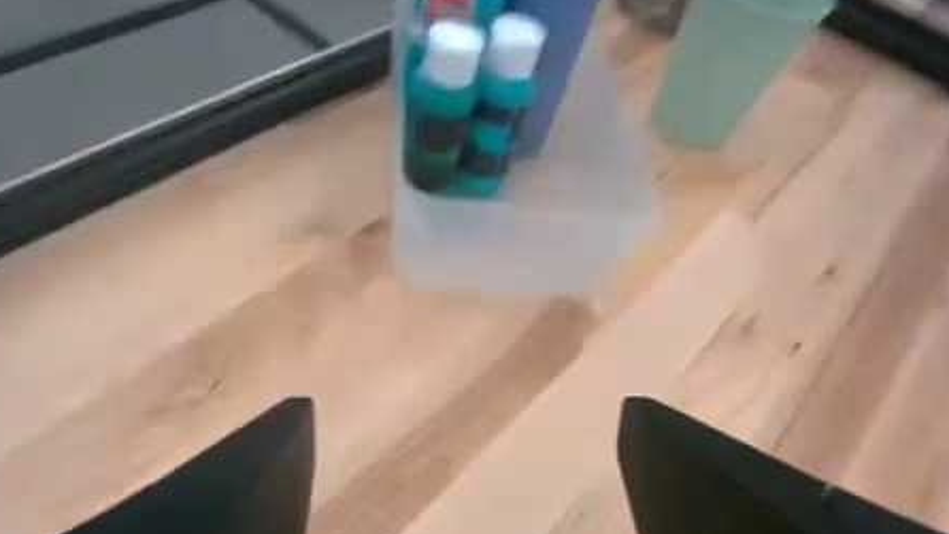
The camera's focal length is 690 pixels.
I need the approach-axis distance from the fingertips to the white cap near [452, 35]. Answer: 26 centimetres
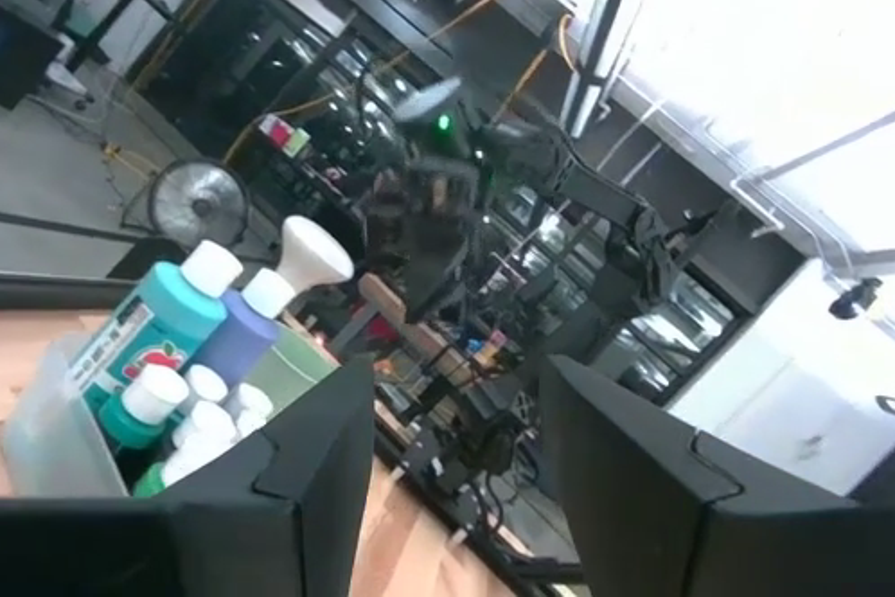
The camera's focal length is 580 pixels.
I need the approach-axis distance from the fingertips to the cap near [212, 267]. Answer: 22 centimetres
